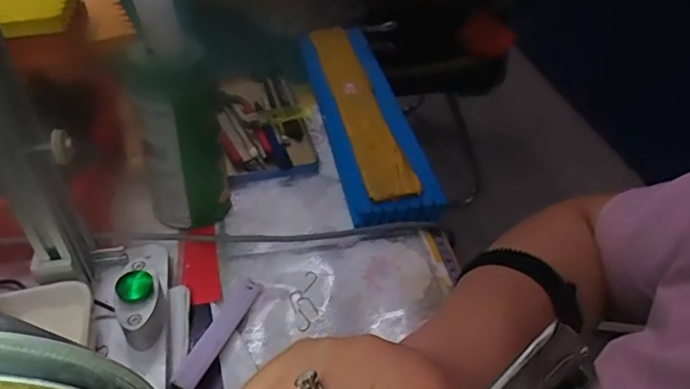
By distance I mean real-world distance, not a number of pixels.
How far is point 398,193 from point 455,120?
0.91m

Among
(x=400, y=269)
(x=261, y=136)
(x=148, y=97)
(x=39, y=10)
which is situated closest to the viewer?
(x=39, y=10)

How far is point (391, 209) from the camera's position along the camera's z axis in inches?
17.43

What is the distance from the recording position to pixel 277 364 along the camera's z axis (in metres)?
0.19

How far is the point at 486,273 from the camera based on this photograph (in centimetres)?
30.5

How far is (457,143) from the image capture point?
134.0 cm

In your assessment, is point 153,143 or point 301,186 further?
point 301,186

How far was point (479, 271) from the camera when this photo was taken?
308mm

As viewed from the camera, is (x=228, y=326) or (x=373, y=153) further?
(x=373, y=153)

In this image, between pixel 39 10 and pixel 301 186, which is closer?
pixel 39 10

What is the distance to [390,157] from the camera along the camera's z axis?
0.47 meters

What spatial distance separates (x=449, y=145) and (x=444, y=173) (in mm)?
90

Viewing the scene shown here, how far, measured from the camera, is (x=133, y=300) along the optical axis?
0.34 m

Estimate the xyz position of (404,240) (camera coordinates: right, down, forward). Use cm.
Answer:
(5.0, 3.9, 44.5)

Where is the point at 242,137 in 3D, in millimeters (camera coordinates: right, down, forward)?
(-105, -58, 543)

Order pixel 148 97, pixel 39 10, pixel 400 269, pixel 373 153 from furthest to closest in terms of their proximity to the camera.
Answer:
pixel 373 153 → pixel 400 269 → pixel 148 97 → pixel 39 10

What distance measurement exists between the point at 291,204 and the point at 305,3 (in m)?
0.32

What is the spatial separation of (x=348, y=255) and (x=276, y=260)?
0.06 metres

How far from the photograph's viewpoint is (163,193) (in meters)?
0.42

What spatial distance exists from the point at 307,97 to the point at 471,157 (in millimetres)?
811

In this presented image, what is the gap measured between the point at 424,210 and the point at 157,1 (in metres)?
0.26

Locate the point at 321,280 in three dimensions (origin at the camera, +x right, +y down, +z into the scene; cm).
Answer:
(-1.9, 6.7, 41.3)

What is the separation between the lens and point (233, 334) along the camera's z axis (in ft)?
1.22
